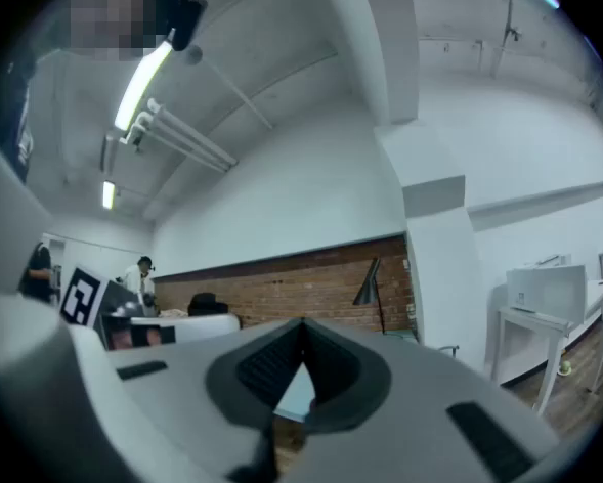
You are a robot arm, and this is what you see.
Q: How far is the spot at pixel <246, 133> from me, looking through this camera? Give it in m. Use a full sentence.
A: Seen from the camera, the spot at pixel <246, 133> lies at a depth of 1.74 meters.
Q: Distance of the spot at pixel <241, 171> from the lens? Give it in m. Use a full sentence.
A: The camera sees the spot at pixel <241, 171> at a depth of 1.76 meters.
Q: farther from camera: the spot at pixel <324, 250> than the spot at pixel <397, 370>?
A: Yes
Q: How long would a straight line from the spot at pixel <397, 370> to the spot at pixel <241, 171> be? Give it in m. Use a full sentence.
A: The estimated distance from the spot at pixel <241, 171> to the spot at pixel <397, 370> is 2.11 meters.
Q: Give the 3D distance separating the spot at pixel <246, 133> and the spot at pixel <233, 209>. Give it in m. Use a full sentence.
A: The Euclidean distance from the spot at pixel <246, 133> to the spot at pixel <233, 209> measures 1.07 meters.
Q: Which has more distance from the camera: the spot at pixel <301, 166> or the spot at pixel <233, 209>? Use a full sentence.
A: When the spot at pixel <233, 209> and the spot at pixel <301, 166> are compared by camera distance, the farther is the spot at pixel <233, 209>.
